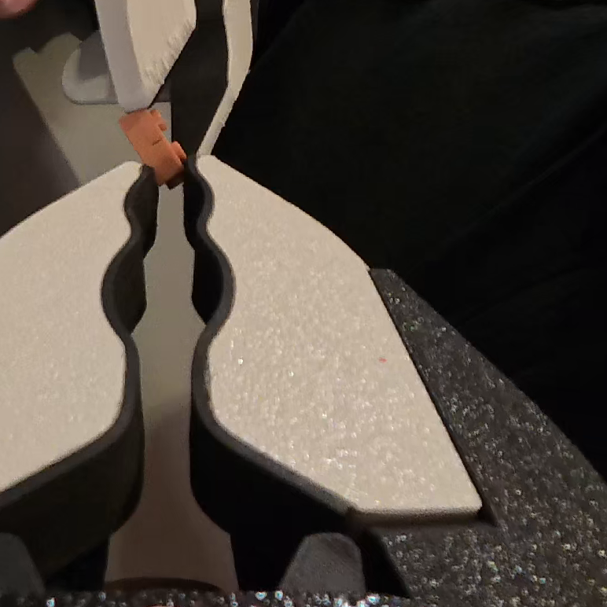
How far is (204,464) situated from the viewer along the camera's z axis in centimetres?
7.7

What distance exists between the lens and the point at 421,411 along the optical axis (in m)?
0.080

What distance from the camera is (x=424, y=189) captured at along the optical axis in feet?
0.943

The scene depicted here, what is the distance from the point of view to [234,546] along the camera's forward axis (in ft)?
0.739

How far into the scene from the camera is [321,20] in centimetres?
33.6

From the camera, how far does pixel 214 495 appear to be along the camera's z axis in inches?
3.00

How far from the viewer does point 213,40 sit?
5.94 inches

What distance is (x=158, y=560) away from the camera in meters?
0.194

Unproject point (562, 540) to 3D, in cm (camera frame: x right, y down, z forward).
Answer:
(2.3, 2.2, 7.1)

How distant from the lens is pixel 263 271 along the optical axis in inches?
3.75
